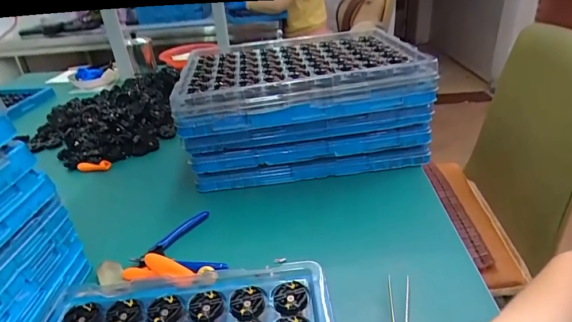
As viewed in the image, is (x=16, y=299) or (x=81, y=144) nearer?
(x=16, y=299)

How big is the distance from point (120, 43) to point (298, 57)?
76.8cm

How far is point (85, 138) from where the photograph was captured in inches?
27.66

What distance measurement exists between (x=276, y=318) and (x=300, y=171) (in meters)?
0.275

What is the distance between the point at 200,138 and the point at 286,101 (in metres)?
0.131

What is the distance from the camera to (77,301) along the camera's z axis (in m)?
0.367

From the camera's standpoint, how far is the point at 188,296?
14.40 inches

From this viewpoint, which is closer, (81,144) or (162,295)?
(162,295)

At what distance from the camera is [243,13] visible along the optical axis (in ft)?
5.621

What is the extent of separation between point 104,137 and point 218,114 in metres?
0.350

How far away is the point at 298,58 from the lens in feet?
2.031

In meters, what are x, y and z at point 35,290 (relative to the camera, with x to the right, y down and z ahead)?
(-0.237, 0.122, 0.348)

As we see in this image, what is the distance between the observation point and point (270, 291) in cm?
35.5

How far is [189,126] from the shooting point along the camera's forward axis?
1.658ft

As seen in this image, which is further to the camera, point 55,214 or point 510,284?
point 510,284

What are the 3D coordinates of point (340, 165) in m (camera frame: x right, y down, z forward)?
(0.084, 0.007, 0.572)

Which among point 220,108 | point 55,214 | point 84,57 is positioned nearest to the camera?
point 55,214

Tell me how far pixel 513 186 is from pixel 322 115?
1.676ft

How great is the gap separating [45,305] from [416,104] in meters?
0.498

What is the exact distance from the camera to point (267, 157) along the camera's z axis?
1.818ft

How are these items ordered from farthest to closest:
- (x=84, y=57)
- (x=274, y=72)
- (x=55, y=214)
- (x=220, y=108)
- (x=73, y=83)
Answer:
(x=84, y=57)
(x=73, y=83)
(x=274, y=72)
(x=220, y=108)
(x=55, y=214)

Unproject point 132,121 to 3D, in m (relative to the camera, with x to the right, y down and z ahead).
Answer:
(-0.316, -0.082, 0.761)

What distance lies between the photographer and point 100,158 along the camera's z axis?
0.670 m
